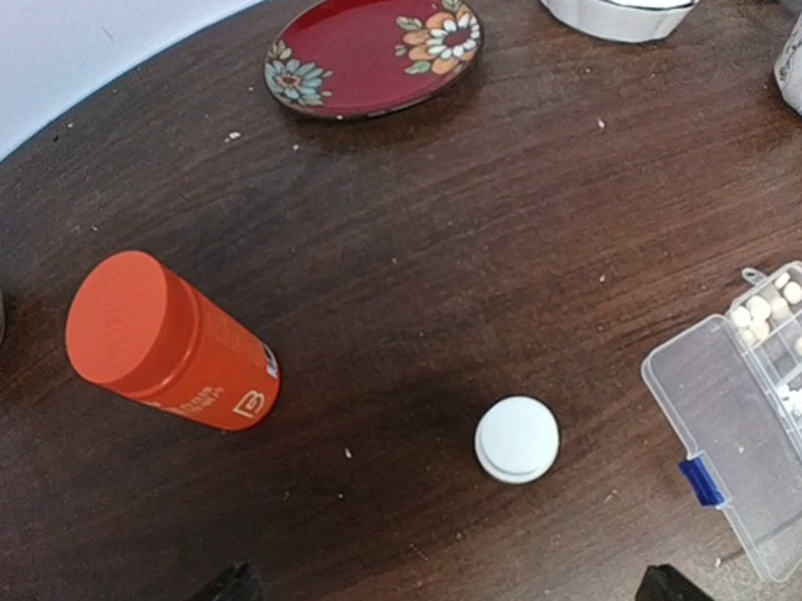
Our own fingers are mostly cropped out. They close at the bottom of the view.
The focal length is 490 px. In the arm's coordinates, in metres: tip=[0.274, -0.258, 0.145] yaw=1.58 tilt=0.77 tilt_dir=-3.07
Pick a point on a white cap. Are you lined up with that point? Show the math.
White cap: at (516, 434)
Going straight down, the gripper lands at: (467, 552)
Gap right in the picture: about 0.018 m
Gap up in the picture: about 0.048 m
Picture right, in the arm's axes = (cos(yaw), sin(yaw)) = (cos(1.58), sin(1.58)) = (-0.009, 1.000)
Picture up, in the arm's axes = (-sin(yaw), cos(yaw)) = (-1.000, -0.009)
Move = gap right * picture right + gap up * picture up = 0.018 * (-0.009, 1.000) + 0.048 * (-1.000, -0.009) = (-0.048, 0.018) m
Target = tip + move = (0.274, -0.258) + (-0.048, 0.018) = (0.226, -0.240) m
Length of the move = sqrt((-0.048)^2 + 0.018^2) = 0.051 m
Lined up (within 0.02 m)? 0.051 >= 0.02, so no
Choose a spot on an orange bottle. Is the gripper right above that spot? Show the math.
Orange bottle: at (148, 339)
Going straight down, the gripper lands at: (467, 552)
Gap right in the picture: about -0.105 m
Gap up in the picture: about 0.069 m
Picture right, in the arm's axes = (cos(yaw), sin(yaw)) = (cos(1.58), sin(1.58)) = (-0.009, 1.000)
Picture up, in the arm's axes = (-sin(yaw), cos(yaw)) = (-1.000, -0.009)
Move = gap right * picture right + gap up * picture up = -0.105 * (-0.009, 1.000) + 0.069 * (-1.000, -0.009) = (-0.068, -0.106) m
Target = tip + move = (0.274, -0.258) + (-0.068, -0.106) = (0.206, -0.364) m
Length of the move = sqrt((-0.068)^2 + (-0.106)^2) = 0.126 m
Lined up (within 0.02 m)? 0.126 >= 0.02, so no
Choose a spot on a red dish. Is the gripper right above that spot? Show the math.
Red dish: at (373, 50)
Going straight down, the gripper lands at: (467, 552)
Gap right in the picture: about -0.067 m
Gap up in the picture: about 0.326 m
Picture right, in the arm's axes = (cos(yaw), sin(yaw)) = (cos(1.58), sin(1.58)) = (-0.009, 1.000)
Picture up, in the arm's axes = (-sin(yaw), cos(yaw)) = (-1.000, -0.009)
Move = gap right * picture right + gap up * picture up = -0.067 * (-0.009, 1.000) + 0.326 * (-1.000, -0.009) = (-0.325, -0.070) m
Target = tip + move = (0.274, -0.258) + (-0.325, -0.070) = (-0.051, -0.328) m
Length of the move = sqrt((-0.325)^2 + (-0.070)^2) = 0.332 m
Lined up (within 0.02 m)? 0.332 >= 0.02, so no
